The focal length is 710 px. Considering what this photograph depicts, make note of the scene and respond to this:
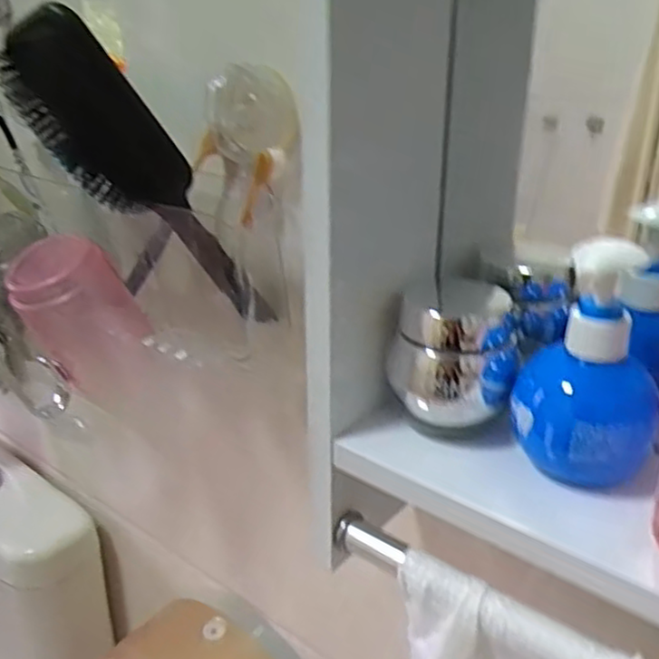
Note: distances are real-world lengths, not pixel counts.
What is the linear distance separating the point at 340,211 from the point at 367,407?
0.120 m

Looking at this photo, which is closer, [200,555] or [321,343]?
[321,343]

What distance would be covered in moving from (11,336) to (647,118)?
159.5cm

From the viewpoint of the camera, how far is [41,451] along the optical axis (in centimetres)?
99.6

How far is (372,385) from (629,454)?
0.450 ft

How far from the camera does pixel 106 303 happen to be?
1.798 ft

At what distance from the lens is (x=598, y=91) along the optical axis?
74.67 inches

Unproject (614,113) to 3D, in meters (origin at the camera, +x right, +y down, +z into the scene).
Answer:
(0.771, -0.585, 1.916)

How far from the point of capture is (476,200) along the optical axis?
17.33 inches

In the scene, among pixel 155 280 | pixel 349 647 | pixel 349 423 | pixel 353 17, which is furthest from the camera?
pixel 349 647

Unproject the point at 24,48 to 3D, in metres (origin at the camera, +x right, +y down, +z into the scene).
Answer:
(-0.177, -0.163, 0.406)

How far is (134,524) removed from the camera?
831 mm

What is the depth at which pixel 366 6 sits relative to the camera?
315mm

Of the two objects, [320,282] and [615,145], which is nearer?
[320,282]

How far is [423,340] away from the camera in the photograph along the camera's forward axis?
36.8cm

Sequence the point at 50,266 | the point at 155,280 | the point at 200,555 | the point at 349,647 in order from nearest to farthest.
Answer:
the point at 50,266
the point at 155,280
the point at 349,647
the point at 200,555

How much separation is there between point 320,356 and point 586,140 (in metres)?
1.800

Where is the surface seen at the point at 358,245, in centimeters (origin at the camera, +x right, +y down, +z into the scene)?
(1.5, -4.3, 35.8)

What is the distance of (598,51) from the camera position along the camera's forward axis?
1.856m

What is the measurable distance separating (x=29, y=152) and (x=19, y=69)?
20.1 cm

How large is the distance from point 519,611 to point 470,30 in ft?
1.005

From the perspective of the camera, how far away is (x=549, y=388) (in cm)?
34.7
